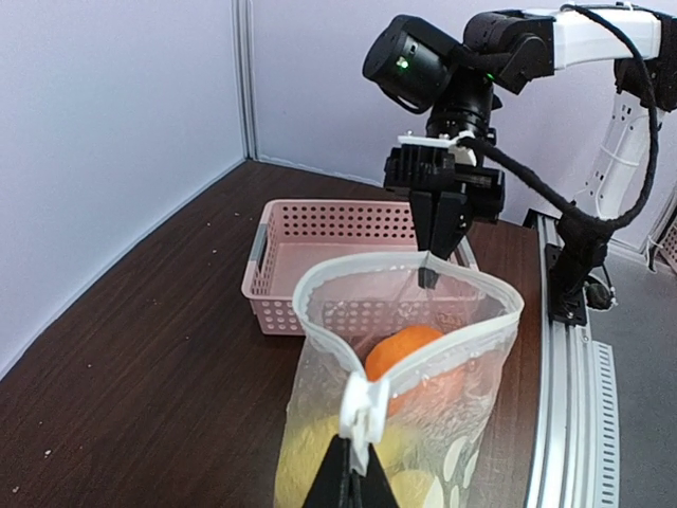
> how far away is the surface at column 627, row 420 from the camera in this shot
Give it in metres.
About 0.349 m
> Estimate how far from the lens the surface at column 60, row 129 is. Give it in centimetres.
About 39.3 cm
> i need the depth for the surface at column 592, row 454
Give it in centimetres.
About 32.3 cm
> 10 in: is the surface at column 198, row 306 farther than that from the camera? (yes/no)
Yes
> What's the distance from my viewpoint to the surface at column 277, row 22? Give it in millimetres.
About 658 mm
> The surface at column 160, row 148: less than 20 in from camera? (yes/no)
No
